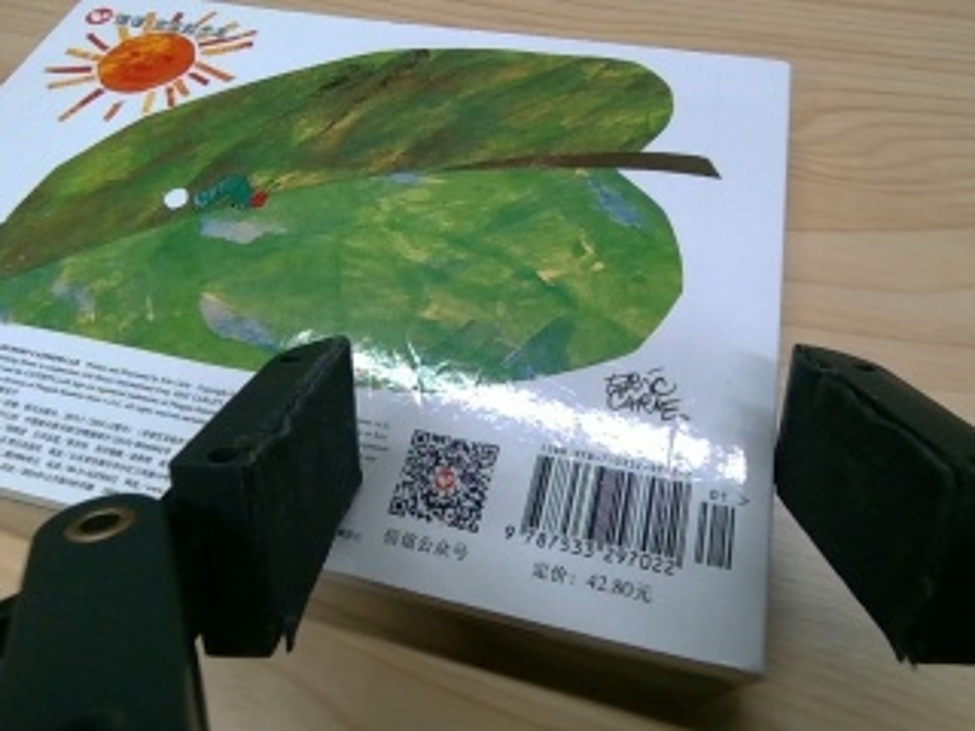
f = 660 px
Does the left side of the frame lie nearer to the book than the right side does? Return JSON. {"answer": "yes"}
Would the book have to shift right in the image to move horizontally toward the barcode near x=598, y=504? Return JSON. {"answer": "yes"}
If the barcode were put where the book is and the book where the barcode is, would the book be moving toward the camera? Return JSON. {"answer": "yes"}
